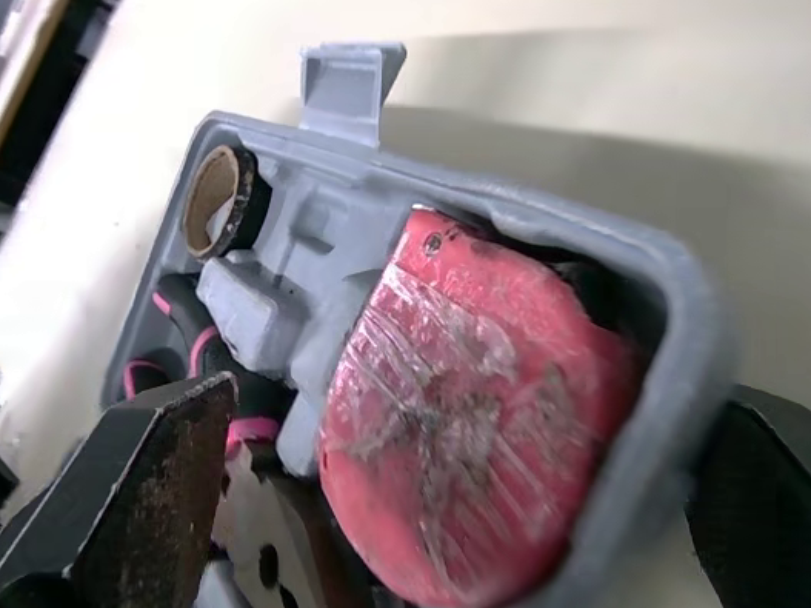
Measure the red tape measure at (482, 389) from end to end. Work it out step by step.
True span: about 5.7 cm
Edge pixels: (385, 584), (545, 264)
Span in the image = sqrt((545 - 385)^2 + (584 - 264)^2) = 358 px
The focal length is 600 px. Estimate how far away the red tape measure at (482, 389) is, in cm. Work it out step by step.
Distance = focal length * true span / span in the image = 600 * 5.7 / 358 = 9.6 cm
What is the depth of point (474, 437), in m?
0.088
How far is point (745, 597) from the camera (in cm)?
7.2
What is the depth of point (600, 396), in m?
0.076
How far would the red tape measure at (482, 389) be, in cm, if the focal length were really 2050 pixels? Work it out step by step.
Distance = focal length * true span / span in the image = 2050 * 5.7 / 358 = 32.6 cm
